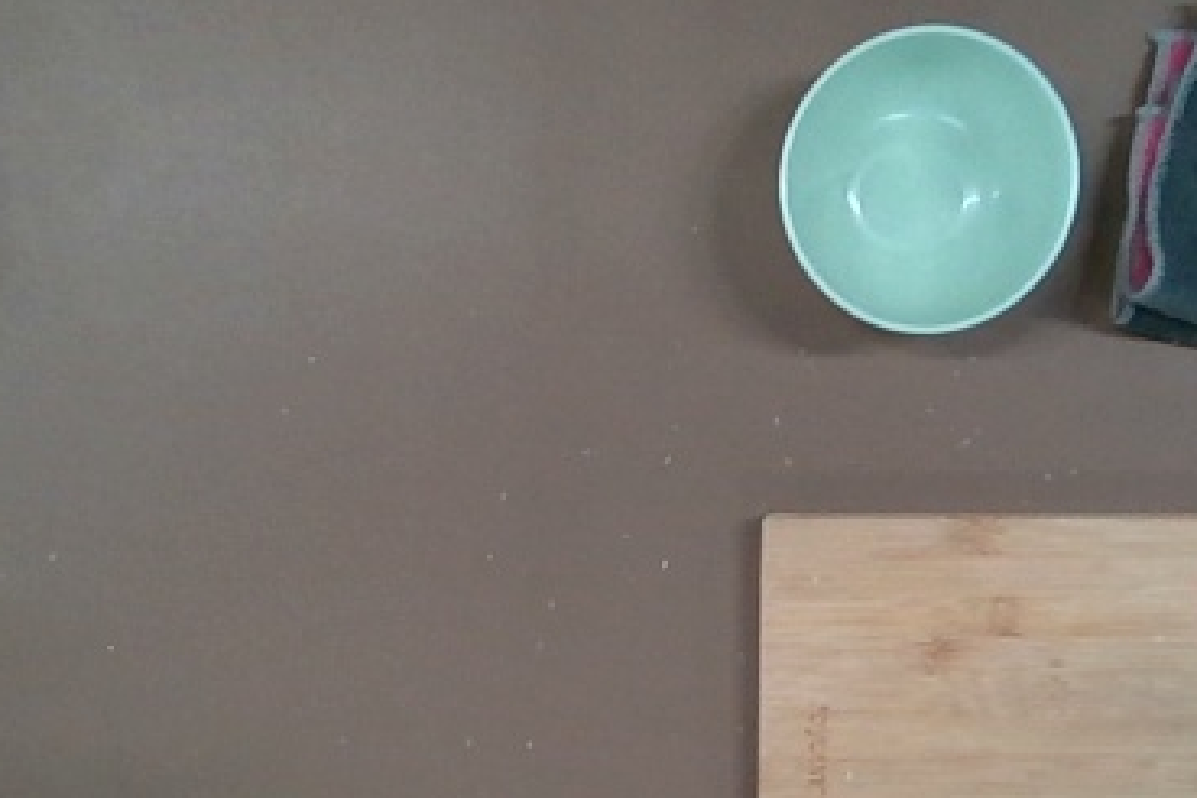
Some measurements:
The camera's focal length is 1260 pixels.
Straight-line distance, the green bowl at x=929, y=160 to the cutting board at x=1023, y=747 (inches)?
10.5 in

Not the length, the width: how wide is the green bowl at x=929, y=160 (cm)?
11.9 cm

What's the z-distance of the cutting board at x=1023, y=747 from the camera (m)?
0.582 m

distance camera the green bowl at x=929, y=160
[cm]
53.8 cm

